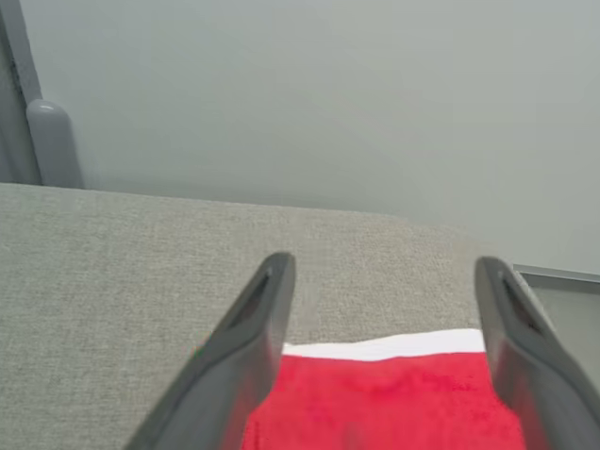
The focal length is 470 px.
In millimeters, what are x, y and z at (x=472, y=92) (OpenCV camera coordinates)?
(200, -157, 520)

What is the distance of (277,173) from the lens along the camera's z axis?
0.610 m

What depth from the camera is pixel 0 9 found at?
0.470 metres

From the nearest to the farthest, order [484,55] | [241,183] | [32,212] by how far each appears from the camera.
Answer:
[32,212] → [484,55] → [241,183]

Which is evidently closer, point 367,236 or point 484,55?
point 367,236

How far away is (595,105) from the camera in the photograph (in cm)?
52.8

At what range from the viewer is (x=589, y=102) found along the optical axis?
1.726 feet

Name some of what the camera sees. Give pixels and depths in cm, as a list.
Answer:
- wall (355, 50): 48.7 cm

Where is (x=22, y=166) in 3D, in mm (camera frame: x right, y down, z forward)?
(-312, -66, 587)

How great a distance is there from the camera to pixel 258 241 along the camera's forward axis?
272 mm

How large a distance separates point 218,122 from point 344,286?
35.3 centimetres

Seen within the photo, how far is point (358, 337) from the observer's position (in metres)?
0.230

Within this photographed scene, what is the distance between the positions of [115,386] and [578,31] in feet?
1.758

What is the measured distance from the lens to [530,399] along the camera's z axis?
0.067m

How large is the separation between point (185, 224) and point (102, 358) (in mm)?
89

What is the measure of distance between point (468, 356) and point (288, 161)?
1.409 ft

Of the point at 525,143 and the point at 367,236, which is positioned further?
the point at 525,143

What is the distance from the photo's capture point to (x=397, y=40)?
47.7cm
